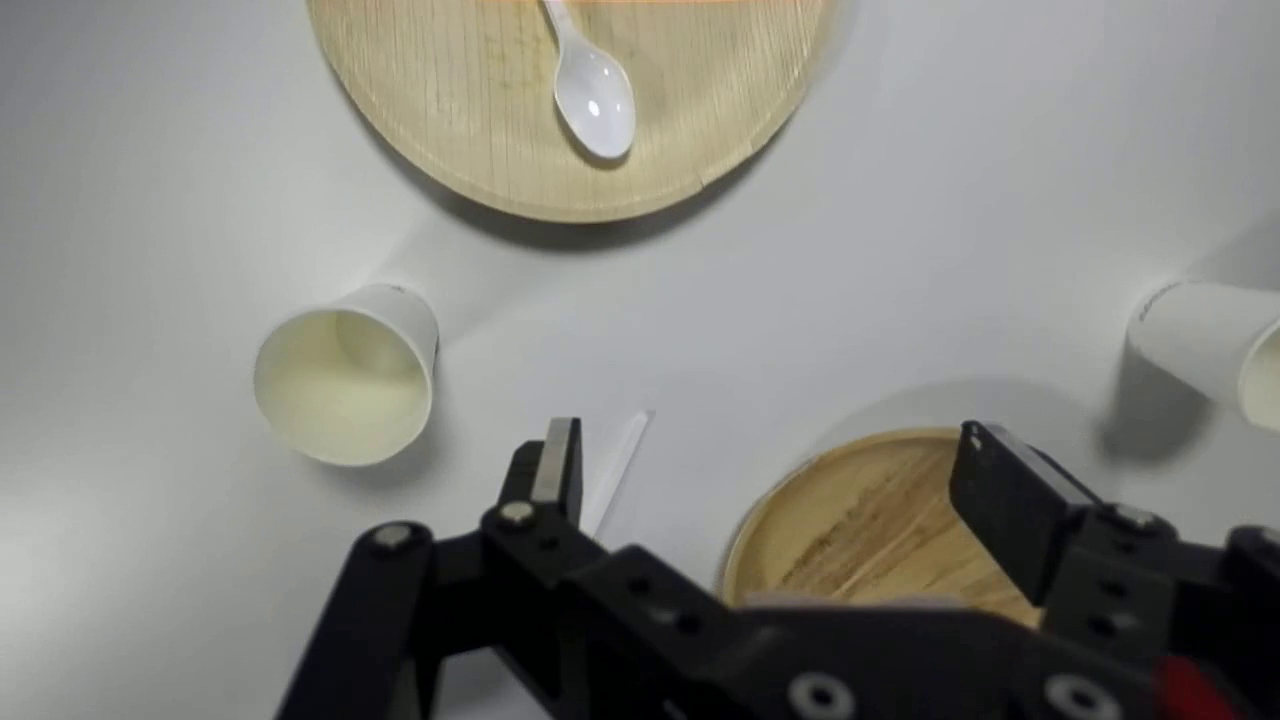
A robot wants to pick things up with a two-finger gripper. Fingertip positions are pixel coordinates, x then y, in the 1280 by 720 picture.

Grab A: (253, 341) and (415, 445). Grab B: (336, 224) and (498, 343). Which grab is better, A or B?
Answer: A

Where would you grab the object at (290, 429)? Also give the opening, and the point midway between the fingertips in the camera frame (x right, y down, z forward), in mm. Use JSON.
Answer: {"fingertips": [[274, 311], [439, 418]], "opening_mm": 90, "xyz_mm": [-129, 4, 328]}

